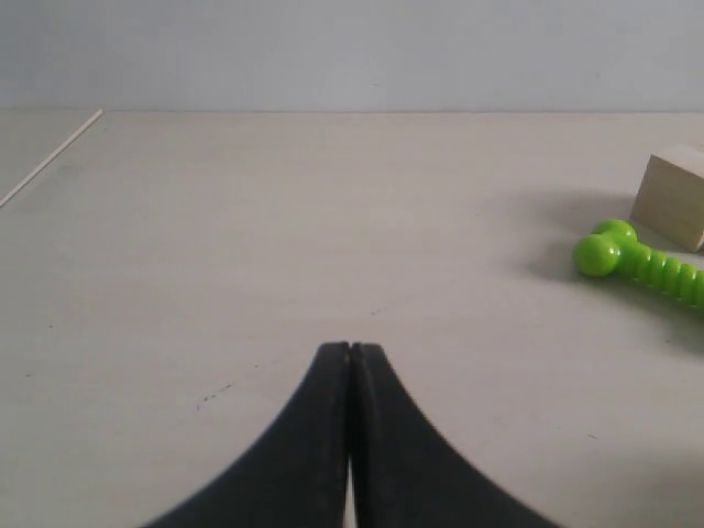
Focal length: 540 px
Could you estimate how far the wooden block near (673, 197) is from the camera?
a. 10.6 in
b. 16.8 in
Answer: b
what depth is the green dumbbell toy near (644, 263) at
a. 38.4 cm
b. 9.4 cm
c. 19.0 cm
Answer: a
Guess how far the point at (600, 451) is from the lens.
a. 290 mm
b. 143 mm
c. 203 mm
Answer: a
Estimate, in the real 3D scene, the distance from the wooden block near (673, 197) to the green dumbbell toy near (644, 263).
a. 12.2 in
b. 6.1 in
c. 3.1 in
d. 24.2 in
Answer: c
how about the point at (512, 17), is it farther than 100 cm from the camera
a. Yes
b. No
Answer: b
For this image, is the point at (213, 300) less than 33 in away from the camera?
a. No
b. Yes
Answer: b
